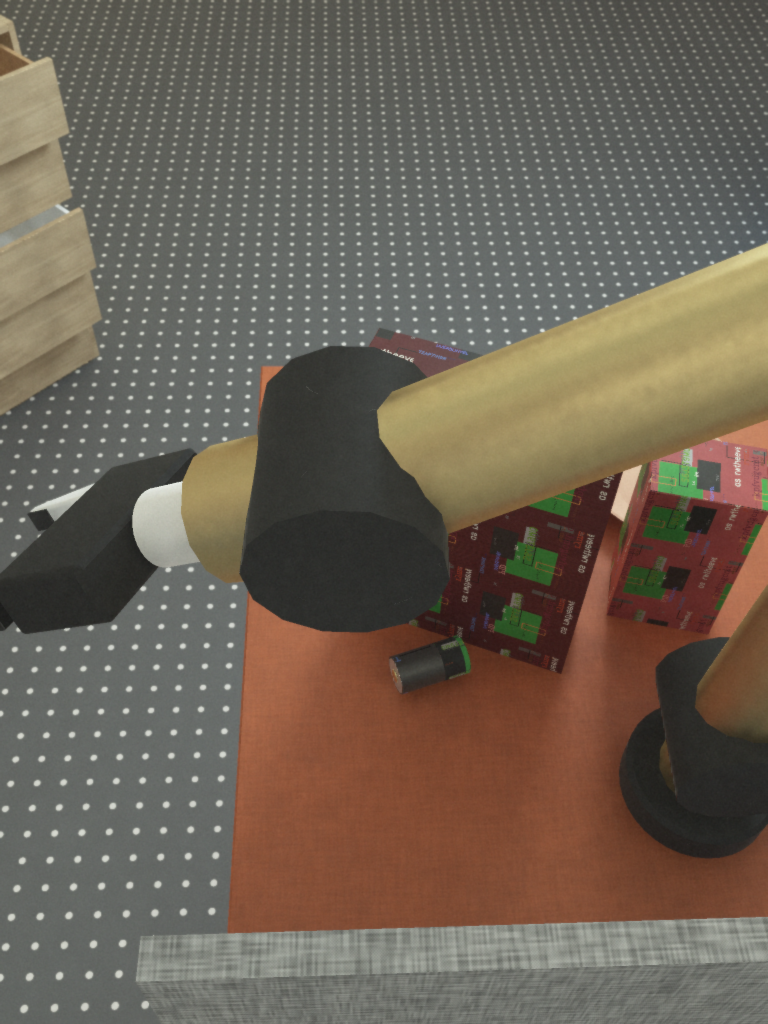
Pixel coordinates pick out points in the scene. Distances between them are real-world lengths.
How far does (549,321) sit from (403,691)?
181.0cm

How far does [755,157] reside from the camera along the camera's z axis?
297.7cm

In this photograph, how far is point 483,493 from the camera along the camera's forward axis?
0.42m

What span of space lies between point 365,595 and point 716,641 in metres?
0.37

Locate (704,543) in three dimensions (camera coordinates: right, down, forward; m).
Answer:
(0.254, 0.025, 0.801)

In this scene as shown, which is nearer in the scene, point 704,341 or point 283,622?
point 704,341

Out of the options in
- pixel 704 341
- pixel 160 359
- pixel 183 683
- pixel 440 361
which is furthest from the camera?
pixel 160 359

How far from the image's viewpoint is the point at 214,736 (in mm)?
1763

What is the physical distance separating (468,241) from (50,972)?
6.459 ft

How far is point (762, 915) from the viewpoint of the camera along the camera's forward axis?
0.74m

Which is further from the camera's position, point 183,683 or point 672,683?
point 183,683

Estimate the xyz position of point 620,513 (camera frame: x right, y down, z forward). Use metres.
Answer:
(0.223, 0.001, 0.953)

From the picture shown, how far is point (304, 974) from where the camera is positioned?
46.5 centimetres

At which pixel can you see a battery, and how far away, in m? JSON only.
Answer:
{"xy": [429, 664], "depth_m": 0.830}

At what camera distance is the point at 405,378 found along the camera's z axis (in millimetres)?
454

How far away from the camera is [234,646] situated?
1879mm

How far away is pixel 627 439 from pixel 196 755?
4.813 feet

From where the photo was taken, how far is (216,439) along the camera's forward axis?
7.256ft
